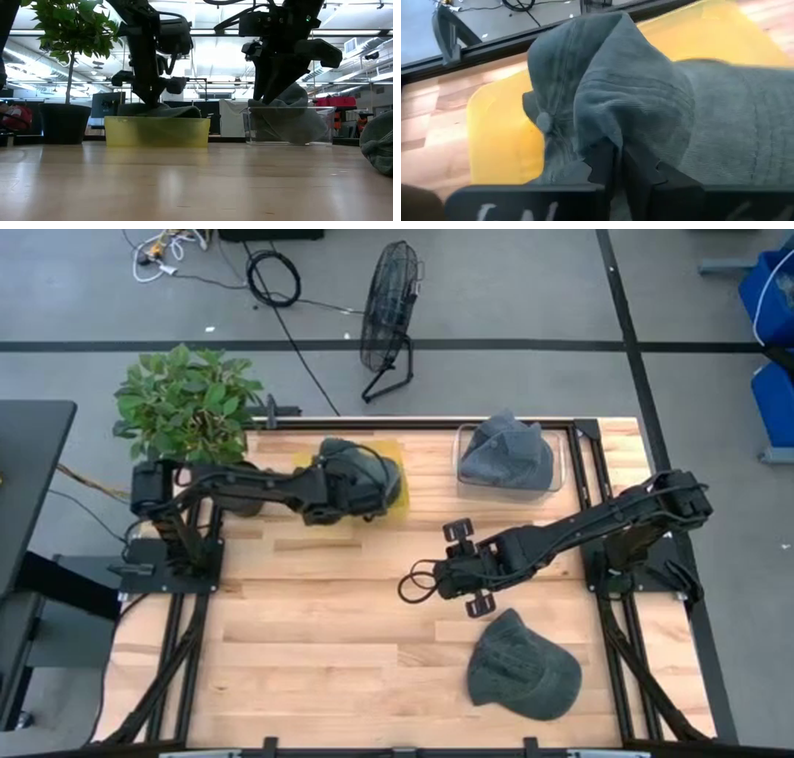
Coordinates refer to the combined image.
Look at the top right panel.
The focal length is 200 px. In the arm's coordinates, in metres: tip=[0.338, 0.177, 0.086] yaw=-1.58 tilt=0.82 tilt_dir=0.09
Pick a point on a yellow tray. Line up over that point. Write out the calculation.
Yellow tray: pixel (499, 123)
Where the gripper would land: (617, 147)
Gap right in the image ≈ -0.134 m
Gap up in the image ≈ 0.059 m
Image right, in the arm's axes = (cos(yaw), sin(yaw)) = (cos(-1.58), sin(-1.58)) = (-0.009, -1.000)
Image up, in the arm's axes = (-sin(yaw), cos(yaw)) = (1.000, -0.009)
Move = gap right × image right + gap up × image up = -0.134 × (-0.009, -1.000) + 0.059 × (1.000, -0.009) = (0.060, 0.133) m
Target = tip + move = (0.338, 0.177) + (0.060, 0.133) = (0.398, 0.310) m
Distance to move = √(0.060² + 0.133²) = 0.146 m
Already lined up (within 0.02 m)? 0.146 ≥ 0.02, so no
